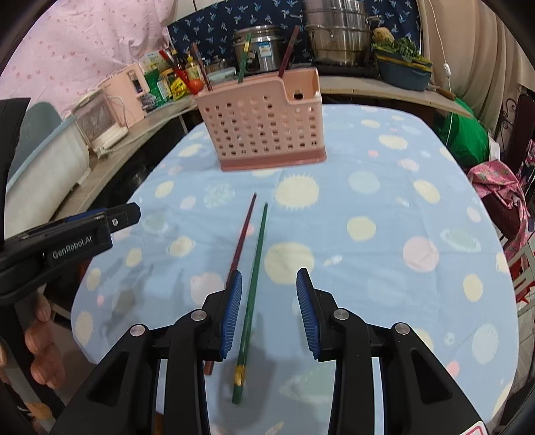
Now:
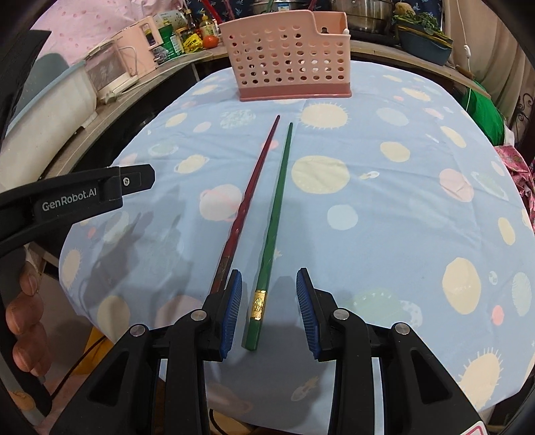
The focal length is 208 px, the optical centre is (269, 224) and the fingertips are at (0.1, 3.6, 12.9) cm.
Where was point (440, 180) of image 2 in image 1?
[403, 253]
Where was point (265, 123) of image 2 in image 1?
[243, 203]
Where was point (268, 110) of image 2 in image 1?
[246, 186]
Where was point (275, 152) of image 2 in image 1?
[251, 239]
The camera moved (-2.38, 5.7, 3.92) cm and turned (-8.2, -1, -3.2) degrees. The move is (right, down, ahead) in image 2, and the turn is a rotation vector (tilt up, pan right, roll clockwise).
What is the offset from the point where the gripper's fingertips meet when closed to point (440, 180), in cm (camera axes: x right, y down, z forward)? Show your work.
Same point in image 1: (403, 253)
Lens distortion: too large to triangulate
Depth by eye ~ 15.4 cm
Right of the camera ~ 17.5 cm
Down from the camera ~ -4.6 cm
Offset = (right, down, depth) - fingertips = (17.5, -4.6, 15.4) - (0.1, 3.6, 12.9) = (17.4, -8.2, 2.5) cm
Is that point where the fingertips would close? no
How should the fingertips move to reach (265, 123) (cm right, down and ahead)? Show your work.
Same point in image 1: (243, 203)
Lens distortion: too large to triangulate
Depth by eye ~ 24.6 cm
Right of the camera ~ -0.5 cm
Down from the camera ~ -13.1 cm
Offset = (right, down, depth) - fingertips = (-0.5, -13.1, 24.6) - (0.1, 3.6, 12.9) = (-0.6, -16.7, 11.7) cm
Is that point where the fingertips would close? no
